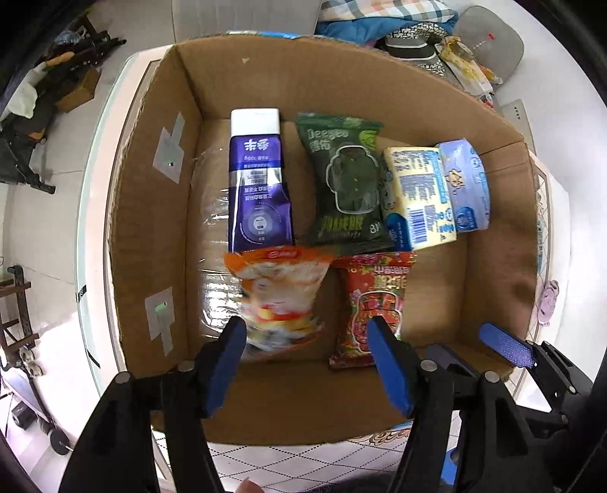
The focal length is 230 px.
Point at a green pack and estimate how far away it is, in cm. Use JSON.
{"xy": [347, 182], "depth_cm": 17.3}
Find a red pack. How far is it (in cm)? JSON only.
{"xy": [375, 303], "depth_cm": 20.1}
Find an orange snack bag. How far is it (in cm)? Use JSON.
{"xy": [280, 292], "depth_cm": 16.2}
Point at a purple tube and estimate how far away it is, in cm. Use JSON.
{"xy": [258, 182], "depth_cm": 18.1}
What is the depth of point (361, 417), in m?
0.130
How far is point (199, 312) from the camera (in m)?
0.197
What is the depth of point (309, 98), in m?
0.163
